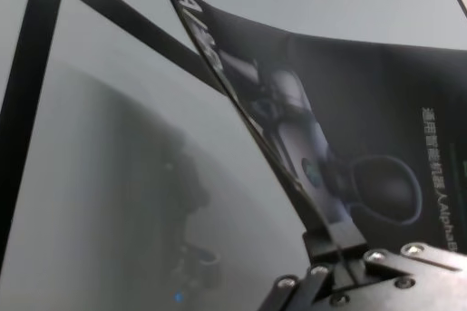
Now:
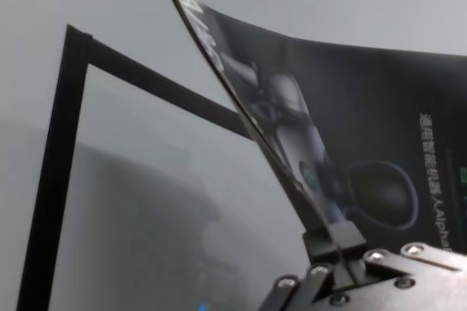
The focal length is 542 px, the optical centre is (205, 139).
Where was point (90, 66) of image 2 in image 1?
out of view
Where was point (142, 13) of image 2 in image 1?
out of view
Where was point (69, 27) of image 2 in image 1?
out of view
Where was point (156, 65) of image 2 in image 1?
[141, 6]
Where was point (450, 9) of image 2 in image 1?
[434, 4]
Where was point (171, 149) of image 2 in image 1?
[153, 101]
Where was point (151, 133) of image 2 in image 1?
[132, 81]
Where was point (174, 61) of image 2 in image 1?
[161, 5]
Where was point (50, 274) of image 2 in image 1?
[6, 225]
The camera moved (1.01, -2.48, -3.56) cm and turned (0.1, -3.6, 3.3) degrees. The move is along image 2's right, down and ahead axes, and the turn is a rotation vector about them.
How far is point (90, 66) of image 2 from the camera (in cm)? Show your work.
Match in image 1: out of view, so can't triangulate
Depth ≈ 29.8 cm
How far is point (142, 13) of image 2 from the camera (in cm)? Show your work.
Match in image 1: out of view, so can't triangulate
Depth ≈ 33.3 cm
